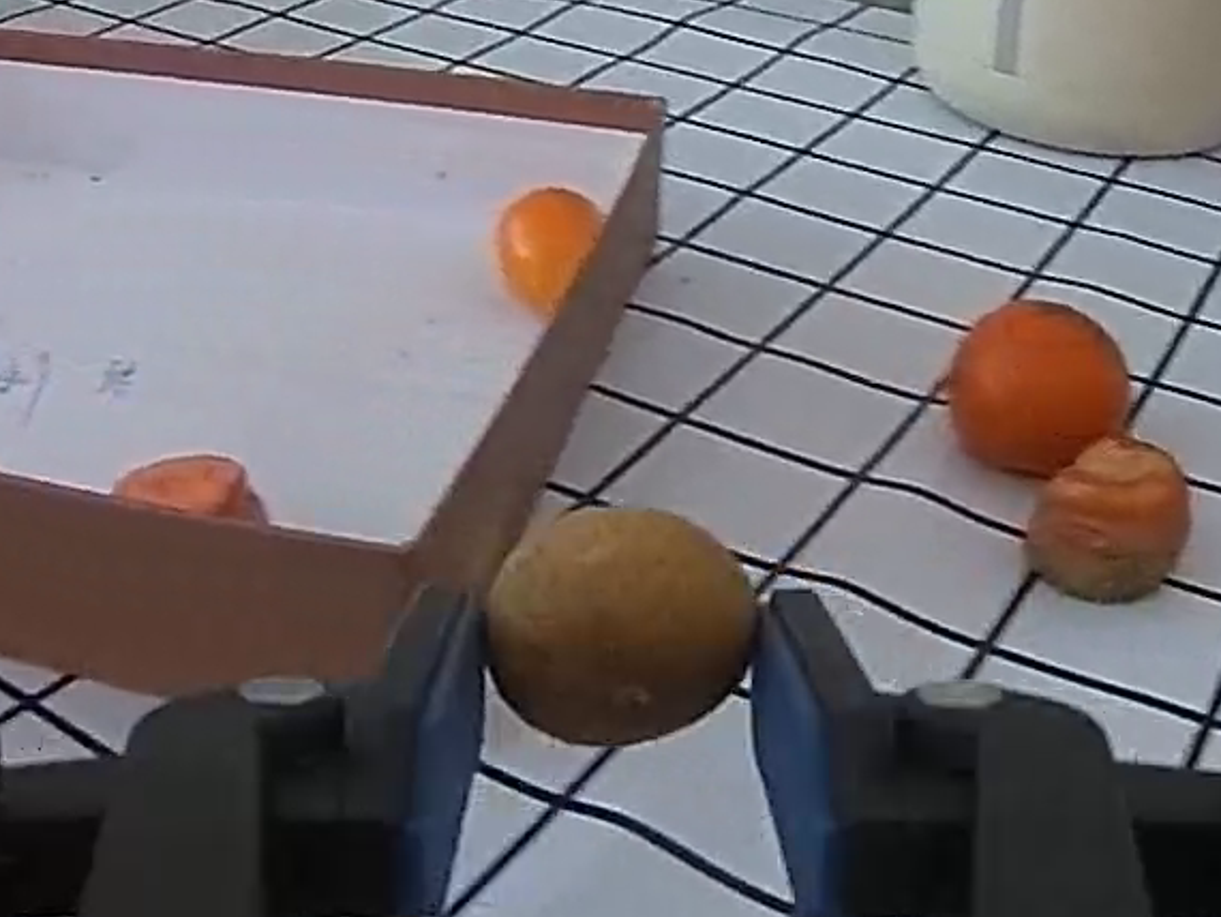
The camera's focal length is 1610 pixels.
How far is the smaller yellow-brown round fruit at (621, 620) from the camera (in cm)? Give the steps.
Physical size ~ 2.1 cm
Edge pixels: (621, 508), (621, 744)
Apparent size = 744 - 508 = 236 px
Distance from the camera = focal length * physical size / apparent size = 1610 * 2.1 / 236 = 14.3 cm
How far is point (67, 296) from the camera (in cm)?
41.8
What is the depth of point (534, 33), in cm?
62.3
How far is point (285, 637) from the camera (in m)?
0.268
